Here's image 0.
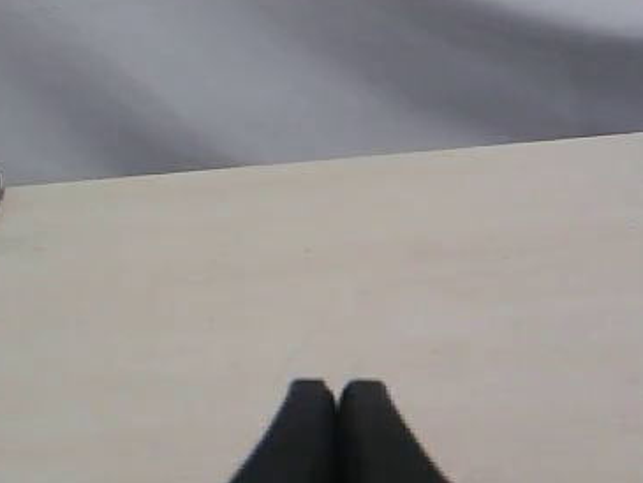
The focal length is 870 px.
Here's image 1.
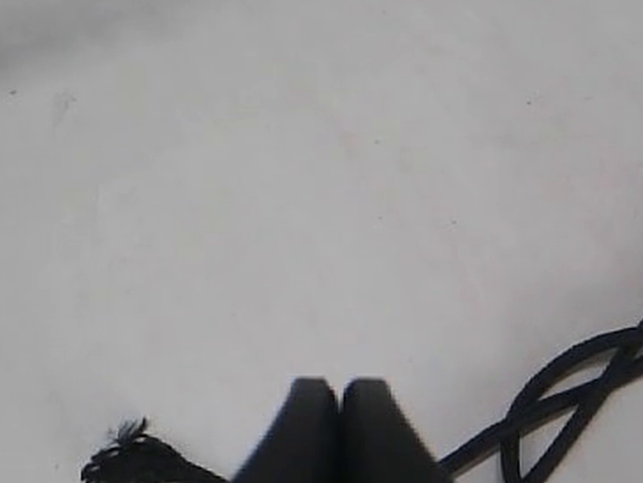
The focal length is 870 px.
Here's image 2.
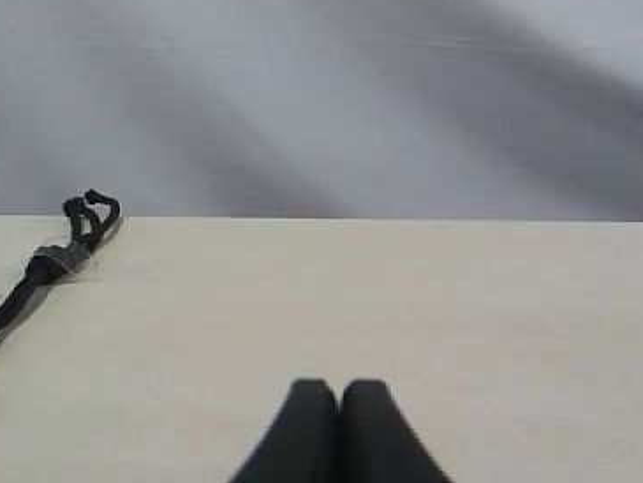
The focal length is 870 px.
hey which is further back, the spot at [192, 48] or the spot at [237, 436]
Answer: the spot at [192, 48]
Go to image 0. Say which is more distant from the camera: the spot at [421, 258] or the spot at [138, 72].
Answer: the spot at [138, 72]
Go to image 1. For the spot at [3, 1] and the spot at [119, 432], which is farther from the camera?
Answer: the spot at [3, 1]
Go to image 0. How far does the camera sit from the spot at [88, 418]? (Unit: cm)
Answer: about 44.2 cm
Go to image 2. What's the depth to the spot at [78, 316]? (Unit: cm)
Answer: about 59.1 cm
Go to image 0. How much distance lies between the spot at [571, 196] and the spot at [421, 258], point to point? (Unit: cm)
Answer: about 12.7 cm
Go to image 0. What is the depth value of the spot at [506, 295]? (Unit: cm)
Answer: about 50.3 cm
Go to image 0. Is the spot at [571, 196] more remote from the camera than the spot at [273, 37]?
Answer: no
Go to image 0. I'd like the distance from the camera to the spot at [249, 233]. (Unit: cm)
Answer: about 59.9 cm
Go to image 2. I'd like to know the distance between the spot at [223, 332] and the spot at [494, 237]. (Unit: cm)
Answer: about 23.0 cm
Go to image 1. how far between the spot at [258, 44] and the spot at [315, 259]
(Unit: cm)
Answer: about 12.3 cm
